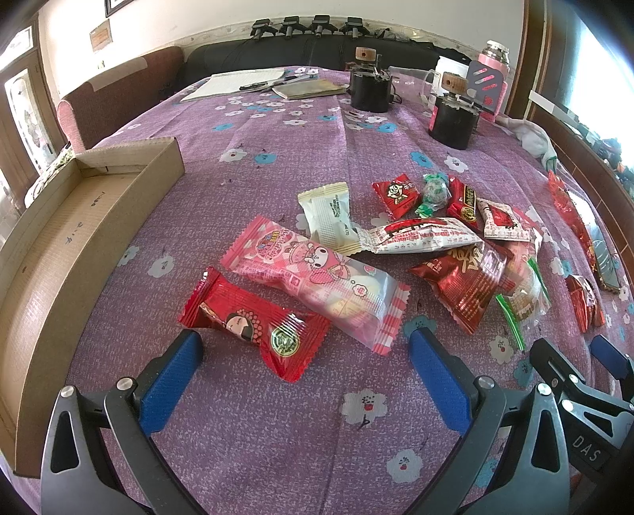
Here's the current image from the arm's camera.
Q1. How far back from the lens is point (x=453, y=260) in cm?
A1. 11.8 centimetres

Q2. How far away does point (x=314, y=159) sit from the point where this was shot in cm?
A2. 20.0 centimetres

Q3. If I'm looking through this camera, how far away is point (x=336, y=106) in cm?
A3. 29.7 centimetres

Q4. Tell me the distance from the viewpoint to point (x=191, y=377). (in cm)
A4. 9.2 centimetres

Q5. Point (x=343, y=304) and point (x=190, y=84): which one is nearer to the camera?
A5. point (x=343, y=304)

Q6. Report the point-to-point distance between point (x=314, y=159) and point (x=453, y=260). (in cm)
A6. 14.1 centimetres

Q7. Roughly how far is point (x=107, y=227) from point (x=336, y=106) in the actual scene in cm?
A7. 31.7 centimetres

Q8. Checking: how far is point (x=190, y=84) from point (x=343, y=304) in cm?
A8. 172.2 centimetres

